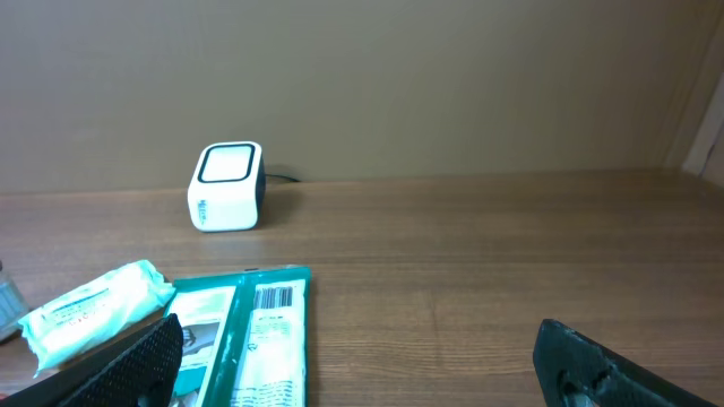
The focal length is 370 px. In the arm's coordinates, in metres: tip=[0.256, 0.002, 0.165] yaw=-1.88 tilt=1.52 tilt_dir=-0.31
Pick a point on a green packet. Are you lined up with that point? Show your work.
Green packet: pixel (240, 310)
Spot straight below the gripper: below the picture
Error right in the picture ≈ -0.113 m
Error up in the picture ≈ 0.181 m
Picture right, in the arm's axes = (cos(yaw), sin(yaw)) = (cos(-1.88), sin(-1.88)) = (-0.304, -0.953)
Picture up, in the arm's axes = (-sin(yaw), cos(yaw)) = (0.953, -0.304)
Move = error right * picture right + error up * picture up = -0.113 * (-0.304, -0.953) + 0.181 * (0.953, -0.304) = (0.207, 0.053) m
New position = tip + move = (0.256, 0.002) + (0.207, 0.053) = (0.463, 0.055) m
Distance to move = sqrt(0.207^2 + 0.053^2) = 0.214 m
Lined up (within 0.02 m)? 0.214 >= 0.02, so no
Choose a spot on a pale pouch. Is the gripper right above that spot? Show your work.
Pale pouch: pixel (92, 312)
Spot straight below the gripper: below the picture
Error right in the picture ≈ -0.246 m
Error up in the picture ≈ 0.175 m
Picture right, in the arm's axes = (cos(yaw), sin(yaw)) = (cos(-1.88), sin(-1.88)) = (-0.304, -0.953)
Picture up, in the arm's axes = (-sin(yaw), cos(yaw)) = (0.953, -0.304)
Move = error right * picture right + error up * picture up = -0.246 * (-0.304, -0.953) + 0.175 * (0.953, -0.304) = (0.242, 0.181) m
New position = tip + move = (0.256, 0.002) + (0.242, 0.181) = (0.498, 0.183) m
Distance to move = sqrt(0.242^2 + 0.181^2) = 0.302 m
Lined up (within 0.02 m)? 0.302 >= 0.02, so no
